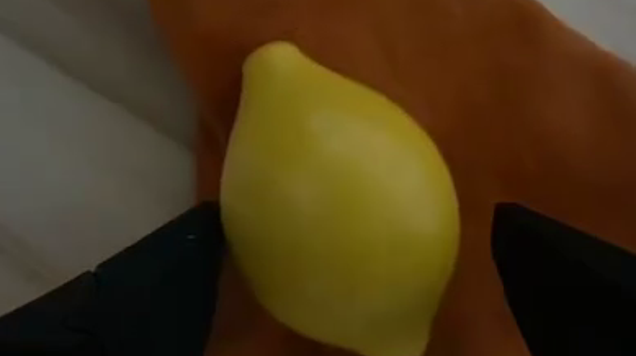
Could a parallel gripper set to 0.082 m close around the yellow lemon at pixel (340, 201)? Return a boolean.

True

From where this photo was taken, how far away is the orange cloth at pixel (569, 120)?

0.111 m

